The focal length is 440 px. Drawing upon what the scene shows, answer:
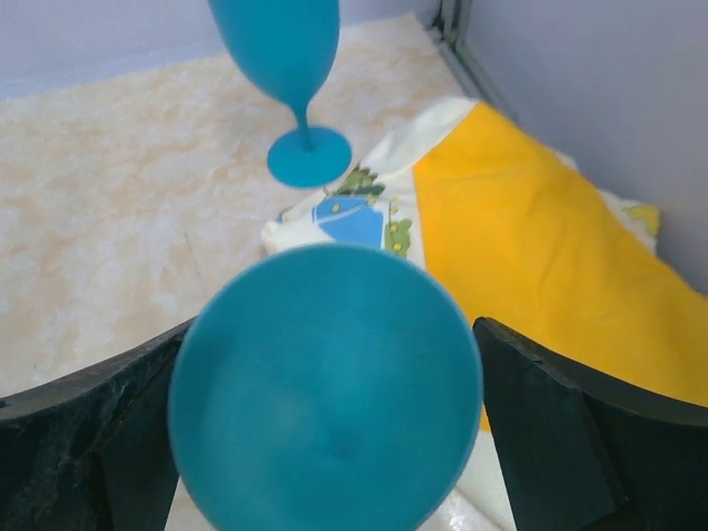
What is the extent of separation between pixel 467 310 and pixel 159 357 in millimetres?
193

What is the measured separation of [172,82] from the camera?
1.483ft

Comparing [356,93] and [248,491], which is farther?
[356,93]

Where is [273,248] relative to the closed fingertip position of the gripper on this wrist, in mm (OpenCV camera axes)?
(-50, -34, 144)

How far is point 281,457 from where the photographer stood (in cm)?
11.5

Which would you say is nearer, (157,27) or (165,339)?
(165,339)

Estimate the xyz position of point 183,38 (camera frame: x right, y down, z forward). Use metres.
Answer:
(-0.188, -0.254, 0.472)

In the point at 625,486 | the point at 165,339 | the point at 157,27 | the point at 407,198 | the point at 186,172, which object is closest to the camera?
the point at 625,486

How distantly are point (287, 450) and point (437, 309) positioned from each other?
56 millimetres

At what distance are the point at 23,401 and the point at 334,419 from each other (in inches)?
2.86

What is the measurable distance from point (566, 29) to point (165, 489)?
1.334ft

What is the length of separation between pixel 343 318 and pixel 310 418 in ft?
0.098

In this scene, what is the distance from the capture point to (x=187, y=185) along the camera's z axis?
37.5 centimetres

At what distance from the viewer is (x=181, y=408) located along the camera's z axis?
10.9 cm

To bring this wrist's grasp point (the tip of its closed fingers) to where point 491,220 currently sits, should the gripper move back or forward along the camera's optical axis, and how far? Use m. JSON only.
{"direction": "forward", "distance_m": 0.132}

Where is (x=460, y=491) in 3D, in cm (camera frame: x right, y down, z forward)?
(6.1, 12.6, 24.4)

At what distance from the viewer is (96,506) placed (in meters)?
0.082

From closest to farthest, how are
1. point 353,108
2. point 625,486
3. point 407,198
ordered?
point 625,486 → point 407,198 → point 353,108

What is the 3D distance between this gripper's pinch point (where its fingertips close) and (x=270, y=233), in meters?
0.165

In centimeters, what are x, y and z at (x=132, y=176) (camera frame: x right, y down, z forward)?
(-19.8, -8.3, 38.4)

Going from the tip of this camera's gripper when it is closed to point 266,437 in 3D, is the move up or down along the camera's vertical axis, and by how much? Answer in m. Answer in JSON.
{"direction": "down", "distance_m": 0.025}

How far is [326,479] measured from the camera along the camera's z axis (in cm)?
11.3

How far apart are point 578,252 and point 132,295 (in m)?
0.312

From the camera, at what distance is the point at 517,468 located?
11.4cm

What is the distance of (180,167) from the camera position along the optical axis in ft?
1.267

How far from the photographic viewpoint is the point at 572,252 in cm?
27.3

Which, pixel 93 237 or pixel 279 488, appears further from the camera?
pixel 93 237
